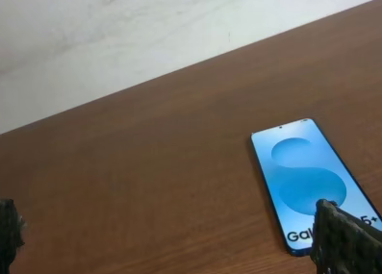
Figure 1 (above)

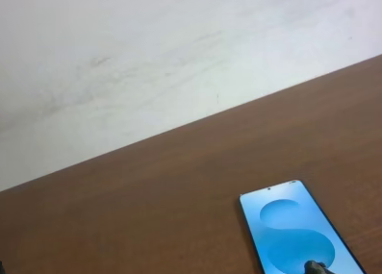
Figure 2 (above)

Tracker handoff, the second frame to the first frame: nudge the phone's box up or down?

Up.

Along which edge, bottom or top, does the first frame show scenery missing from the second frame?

Bottom.

